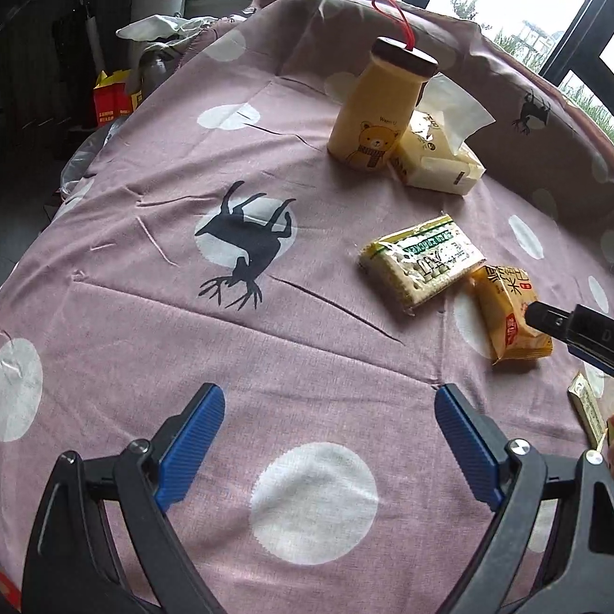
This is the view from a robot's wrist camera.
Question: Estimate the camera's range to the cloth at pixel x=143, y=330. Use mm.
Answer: 136 mm

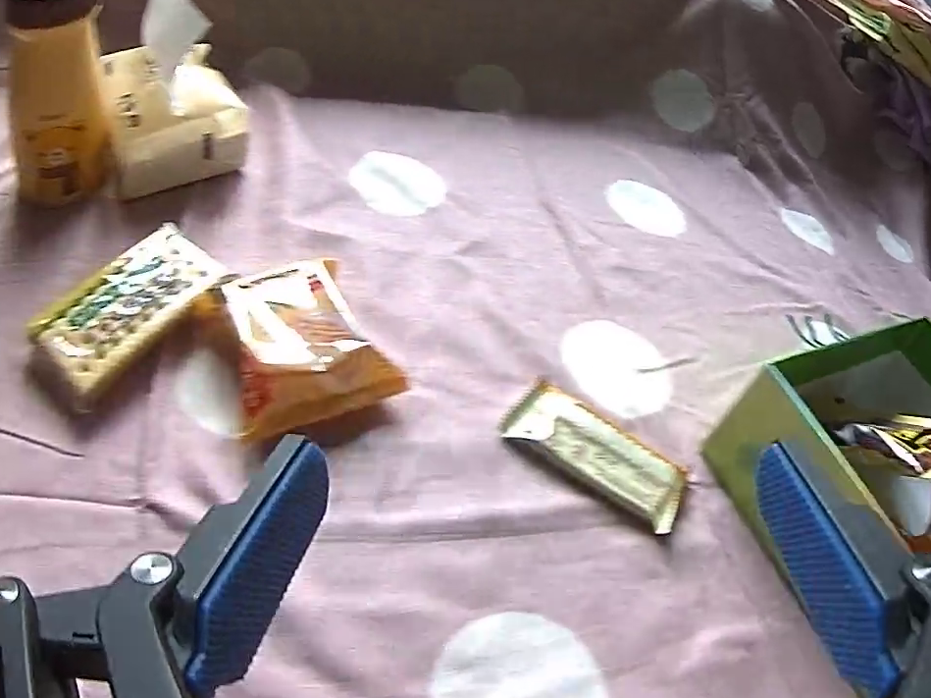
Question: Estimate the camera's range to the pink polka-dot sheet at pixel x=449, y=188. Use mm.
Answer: 418 mm

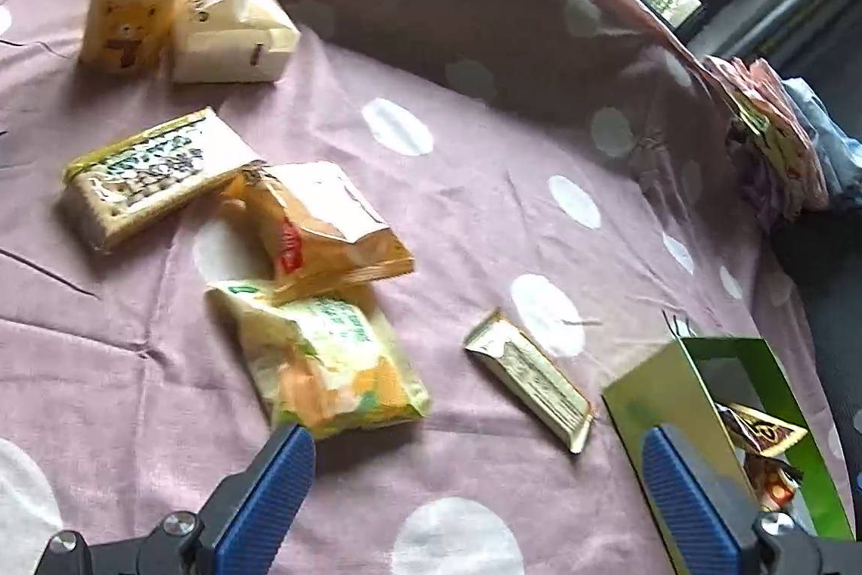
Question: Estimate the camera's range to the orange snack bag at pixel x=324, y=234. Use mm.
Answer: 208 mm

